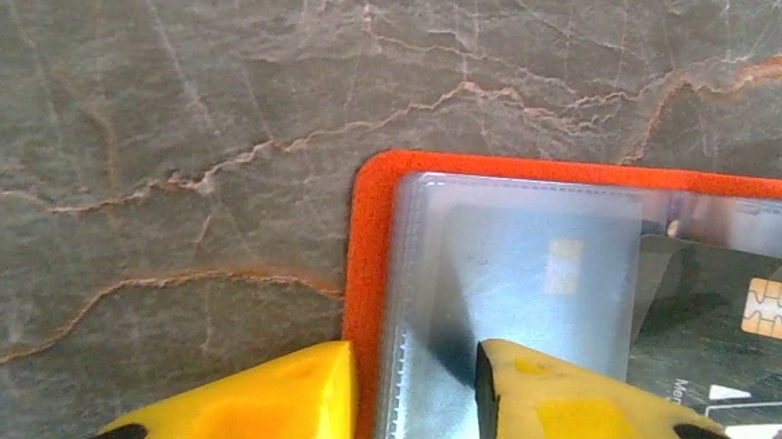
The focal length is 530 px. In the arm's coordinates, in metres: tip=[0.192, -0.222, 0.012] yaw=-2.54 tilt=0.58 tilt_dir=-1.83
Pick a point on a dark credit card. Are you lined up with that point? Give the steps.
Dark credit card: pixel (739, 333)
Spot straight below the gripper: (420, 368)
Error right in the image ≈ 0.063 m
Error up in the image ≈ 0.000 m
Image right, in the arm's axes = (cos(yaw), sin(yaw)) = (cos(-2.54), sin(-2.54)) = (-0.824, -0.566)
Image up, in the arm's axes = (-sin(yaw), cos(yaw)) = (0.566, -0.824)
Move = error right * image right + error up * image up = 0.063 * (-0.824, -0.566) + 0.000 * (0.566, -0.824) = (-0.052, -0.036) m
Goal = tip + move = (0.192, -0.222) + (-0.052, -0.036) = (0.140, -0.258) m
Length of the move = sqrt((-0.052)^2 + (-0.036)^2) = 0.063 m
Lined up (within 0.02 m)? 0.063 >= 0.02, so no
